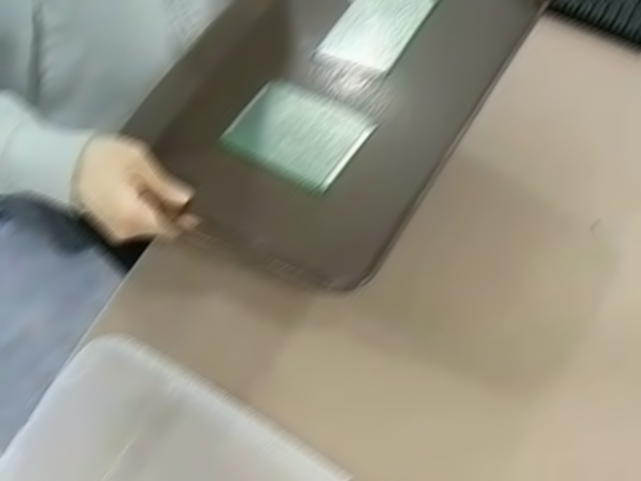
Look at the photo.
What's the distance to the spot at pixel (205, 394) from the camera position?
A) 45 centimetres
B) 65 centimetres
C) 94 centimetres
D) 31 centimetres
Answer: B
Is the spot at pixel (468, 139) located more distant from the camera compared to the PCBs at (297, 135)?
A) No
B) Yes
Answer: B
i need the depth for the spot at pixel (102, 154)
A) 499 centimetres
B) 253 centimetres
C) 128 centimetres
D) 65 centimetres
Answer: D
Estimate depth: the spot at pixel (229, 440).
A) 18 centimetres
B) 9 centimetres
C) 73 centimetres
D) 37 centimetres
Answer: C
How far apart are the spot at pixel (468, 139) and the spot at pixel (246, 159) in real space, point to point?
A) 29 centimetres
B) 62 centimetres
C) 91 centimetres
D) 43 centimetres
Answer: A
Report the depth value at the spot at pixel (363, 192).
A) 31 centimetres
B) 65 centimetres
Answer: B
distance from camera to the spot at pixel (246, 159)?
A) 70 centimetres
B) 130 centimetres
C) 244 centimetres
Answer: A
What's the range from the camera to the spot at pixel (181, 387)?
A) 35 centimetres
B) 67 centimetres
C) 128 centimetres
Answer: B
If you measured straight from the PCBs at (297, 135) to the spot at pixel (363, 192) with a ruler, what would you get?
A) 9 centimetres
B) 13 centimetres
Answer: A
